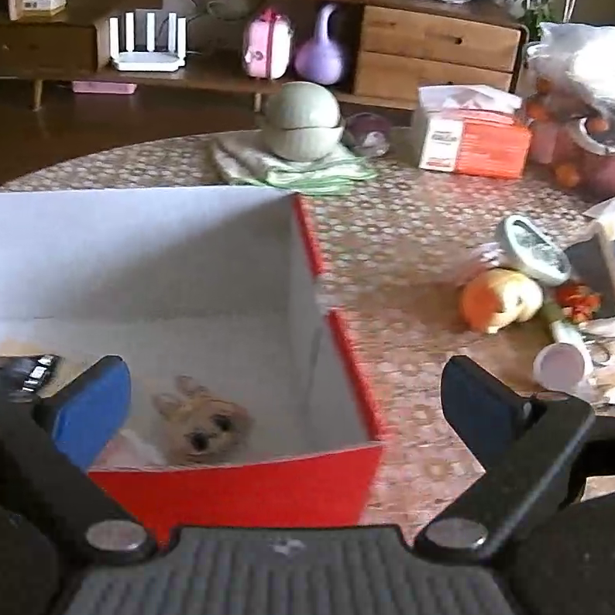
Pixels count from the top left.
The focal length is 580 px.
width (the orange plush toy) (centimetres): 5
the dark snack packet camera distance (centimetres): 28
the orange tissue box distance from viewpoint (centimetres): 64
